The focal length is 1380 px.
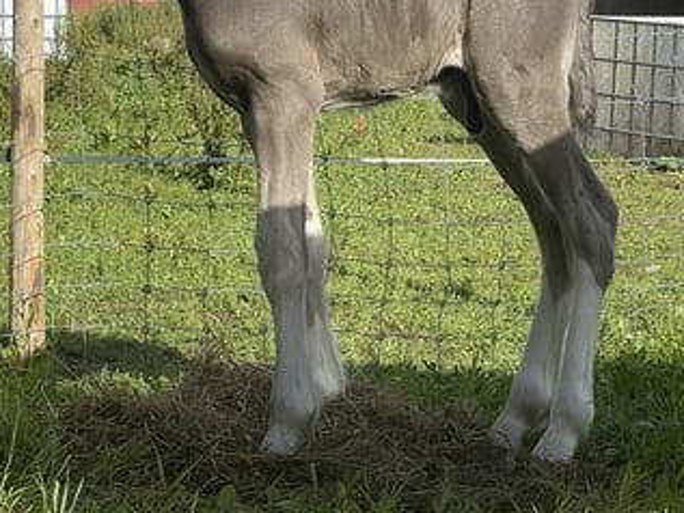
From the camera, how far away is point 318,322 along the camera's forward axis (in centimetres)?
496

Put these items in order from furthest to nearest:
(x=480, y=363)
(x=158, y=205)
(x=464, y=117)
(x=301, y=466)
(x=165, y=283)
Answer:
(x=158, y=205)
(x=165, y=283)
(x=480, y=363)
(x=464, y=117)
(x=301, y=466)

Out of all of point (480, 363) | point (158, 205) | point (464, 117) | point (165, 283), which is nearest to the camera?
point (464, 117)

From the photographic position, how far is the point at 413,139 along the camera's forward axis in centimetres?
1331

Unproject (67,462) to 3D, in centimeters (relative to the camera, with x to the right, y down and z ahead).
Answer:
(-79, 59, 403)

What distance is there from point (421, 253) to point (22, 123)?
3.44 meters

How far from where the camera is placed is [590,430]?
476cm

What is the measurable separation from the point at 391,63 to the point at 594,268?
1.00 meters

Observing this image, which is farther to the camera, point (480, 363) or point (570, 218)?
point (480, 363)

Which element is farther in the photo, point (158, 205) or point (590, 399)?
point (158, 205)

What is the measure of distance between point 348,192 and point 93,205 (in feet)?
6.56

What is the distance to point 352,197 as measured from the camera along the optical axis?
10335 millimetres

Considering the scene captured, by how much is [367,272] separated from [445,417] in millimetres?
3064

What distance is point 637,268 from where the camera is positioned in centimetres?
845

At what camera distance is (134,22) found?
10918 mm

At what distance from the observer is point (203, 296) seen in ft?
23.6

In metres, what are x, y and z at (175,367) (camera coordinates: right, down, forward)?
(-0.70, 0.47, 5.90)

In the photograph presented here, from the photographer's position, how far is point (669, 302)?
763cm

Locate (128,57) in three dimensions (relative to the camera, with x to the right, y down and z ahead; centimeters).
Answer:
(-164, -153, 1057)

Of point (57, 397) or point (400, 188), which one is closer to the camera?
point (57, 397)

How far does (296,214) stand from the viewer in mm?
4635

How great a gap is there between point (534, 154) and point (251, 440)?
1376mm

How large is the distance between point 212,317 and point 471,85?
241 cm
